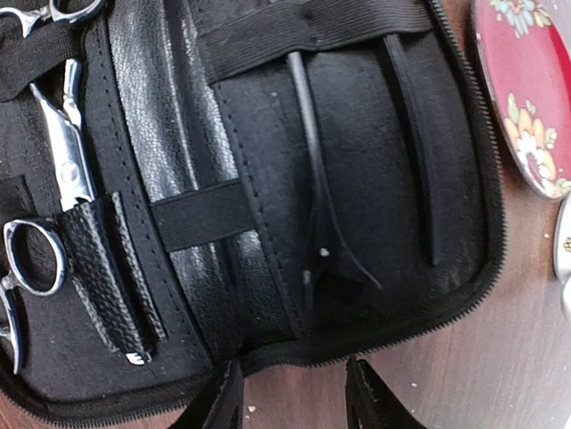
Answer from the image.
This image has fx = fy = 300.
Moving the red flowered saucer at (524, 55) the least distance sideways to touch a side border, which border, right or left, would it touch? Right
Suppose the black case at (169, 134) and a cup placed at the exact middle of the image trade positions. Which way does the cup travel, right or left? Left
